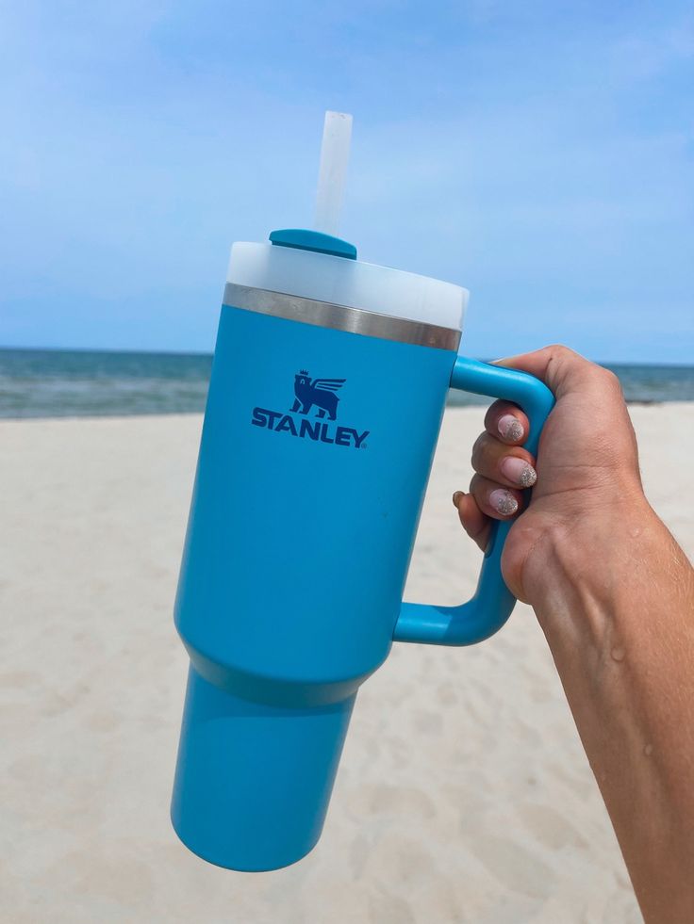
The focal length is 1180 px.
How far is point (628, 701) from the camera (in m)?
0.48
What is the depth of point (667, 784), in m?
0.45
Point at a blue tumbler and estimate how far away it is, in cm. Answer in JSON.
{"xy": [313, 531], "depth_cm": 48.8}
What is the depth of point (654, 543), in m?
0.53
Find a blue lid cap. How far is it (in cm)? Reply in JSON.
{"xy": [314, 242], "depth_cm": 47.9}
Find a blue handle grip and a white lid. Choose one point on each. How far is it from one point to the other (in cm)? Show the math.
Blue handle grip: at (489, 579), depth ≈ 55.8 cm
White lid: at (347, 283), depth ≈ 47.4 cm
Difference in the image plane ≈ 14.4 cm
Depth difference = 55.8 - 47.4 = 8.4 cm
Straight-line distance = sqrt(difference in the image plane^2 + depth difference^2) = sqrt(14.4^2 + 8.4^2) = 16.7 cm
